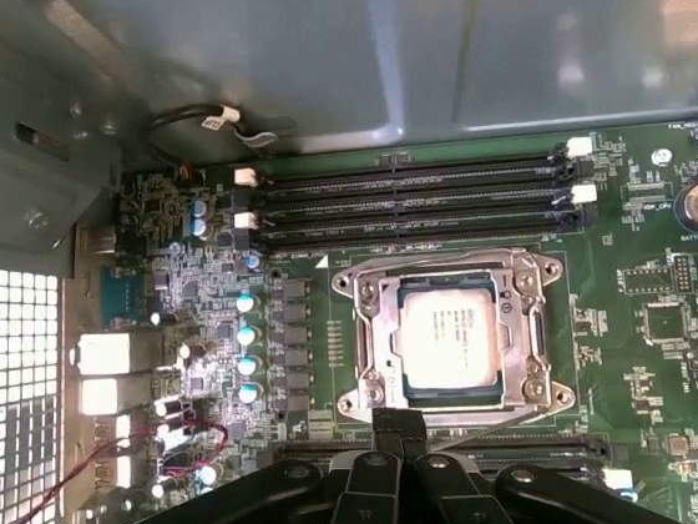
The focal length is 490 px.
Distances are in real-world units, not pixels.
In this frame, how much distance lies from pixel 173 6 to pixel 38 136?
0.232 ft

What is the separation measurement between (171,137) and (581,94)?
0.168 metres

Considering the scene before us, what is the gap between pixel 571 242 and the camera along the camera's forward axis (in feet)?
0.709

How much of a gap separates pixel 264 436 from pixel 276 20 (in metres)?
0.172

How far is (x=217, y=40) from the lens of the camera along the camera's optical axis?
0.154 meters

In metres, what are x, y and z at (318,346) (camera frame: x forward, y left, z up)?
(0.227, 0.014, -0.039)

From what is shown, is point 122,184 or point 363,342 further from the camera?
point 122,184

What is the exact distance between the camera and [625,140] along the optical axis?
0.715 ft

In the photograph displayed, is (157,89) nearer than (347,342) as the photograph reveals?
Yes

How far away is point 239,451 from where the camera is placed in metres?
0.227

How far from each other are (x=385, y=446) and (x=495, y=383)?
0.088 meters

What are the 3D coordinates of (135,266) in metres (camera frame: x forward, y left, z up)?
(0.245, 0.106, -0.002)

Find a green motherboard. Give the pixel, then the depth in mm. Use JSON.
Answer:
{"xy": [657, 260], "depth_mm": 210}

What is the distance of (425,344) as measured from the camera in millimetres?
213

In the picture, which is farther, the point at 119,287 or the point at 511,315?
the point at 119,287

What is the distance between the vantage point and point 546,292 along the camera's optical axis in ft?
0.705

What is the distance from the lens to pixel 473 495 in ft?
0.317

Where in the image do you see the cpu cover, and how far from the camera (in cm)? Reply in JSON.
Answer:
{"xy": [375, 300], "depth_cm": 22.0}

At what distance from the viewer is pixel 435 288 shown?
0.216 meters
